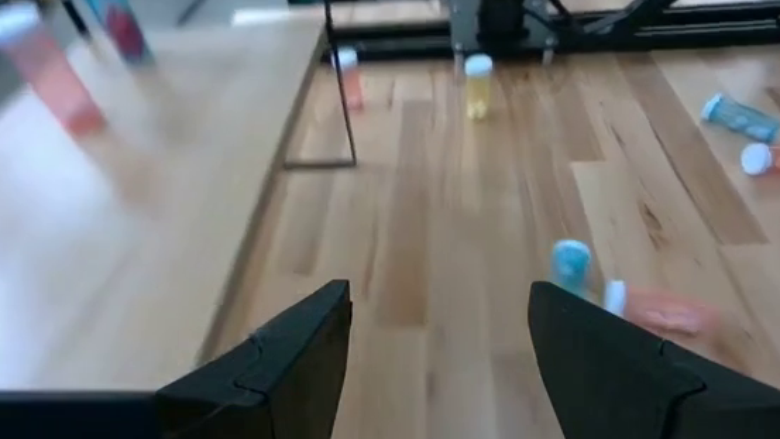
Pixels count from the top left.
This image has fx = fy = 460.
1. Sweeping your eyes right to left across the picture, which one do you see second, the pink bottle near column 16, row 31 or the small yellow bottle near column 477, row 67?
the pink bottle
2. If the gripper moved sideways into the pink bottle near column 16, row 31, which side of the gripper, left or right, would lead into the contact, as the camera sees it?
left
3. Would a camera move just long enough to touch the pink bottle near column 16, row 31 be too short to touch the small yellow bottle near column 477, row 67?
yes
